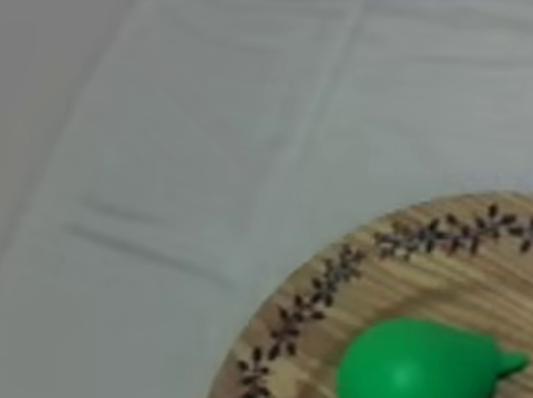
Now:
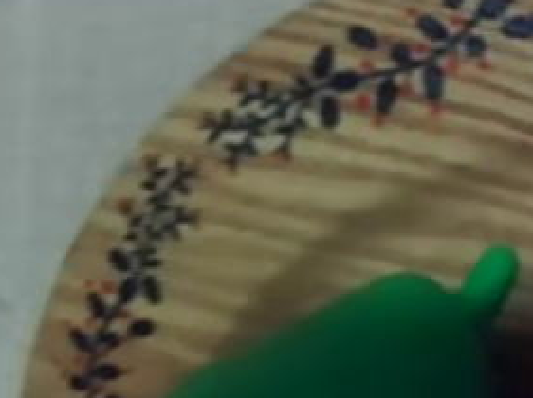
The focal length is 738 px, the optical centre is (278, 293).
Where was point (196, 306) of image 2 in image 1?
[347, 312]
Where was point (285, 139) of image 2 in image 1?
[408, 252]
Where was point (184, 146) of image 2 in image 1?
[363, 244]
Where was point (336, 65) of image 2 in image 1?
[438, 228]
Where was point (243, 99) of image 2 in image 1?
[395, 231]
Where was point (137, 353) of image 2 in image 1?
[310, 327]
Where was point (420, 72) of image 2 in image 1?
[470, 239]
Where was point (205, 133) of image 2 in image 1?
[374, 240]
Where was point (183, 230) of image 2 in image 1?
[351, 278]
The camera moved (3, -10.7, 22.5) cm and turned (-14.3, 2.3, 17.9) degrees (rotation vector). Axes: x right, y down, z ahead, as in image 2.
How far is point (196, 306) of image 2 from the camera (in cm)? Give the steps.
Match in image 1: (347, 312)
Lens distortion: small
Corrected for the turn = (347, 312) rotated by (14.3, -2.3, -17.9) degrees = (292, 110)
Disparity in y = 110 − 306 = -196 px
Pixels from centre = 110 − 293 = -183 px
Depth = (focal length × move down − pixels from centre × move ahead) / disparity = (738 × (-10.7) − (-183) × 22.5) / (-196) = (-7896.6 − (-4117.5)) / (-196) = -3779.1 / (-196) = 19.3 cm
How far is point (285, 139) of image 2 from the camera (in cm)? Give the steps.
Match in image 1: (408, 252)
Lens distortion: small
Corrected for the turn = (408, 252) rotated by (14.3, -2.3, -17.9) degrees = (335, 28)
Disparity in y = 28 − 139 = -111 px
Pixels from centre = 28 − 293 = -265 px
Depth = (focal length × move down − pixels from centre × move ahead) / disparity = (738 × (-10.7) − (-265) × 22.5) / (-111) = (-7896.6 − (-5962.5)) / (-111) = -1934.1 / (-111) = 17.4 cm
